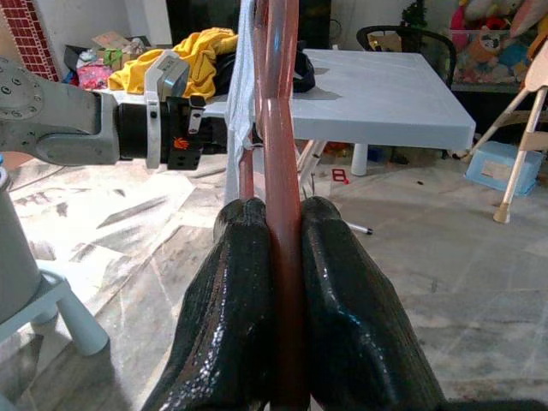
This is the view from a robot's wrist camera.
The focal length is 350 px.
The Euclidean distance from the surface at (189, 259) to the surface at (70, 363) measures 48.9 cm.
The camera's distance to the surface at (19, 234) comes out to 84.8 cm.
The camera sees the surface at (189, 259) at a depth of 133.4 cm.
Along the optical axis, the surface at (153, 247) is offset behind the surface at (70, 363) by 39.2 cm.
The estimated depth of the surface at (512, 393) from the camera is 87.9 cm.
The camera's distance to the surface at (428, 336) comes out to 101.5 cm.
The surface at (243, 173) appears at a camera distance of 16.5 cm.
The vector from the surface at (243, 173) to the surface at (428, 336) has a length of 105.2 cm.
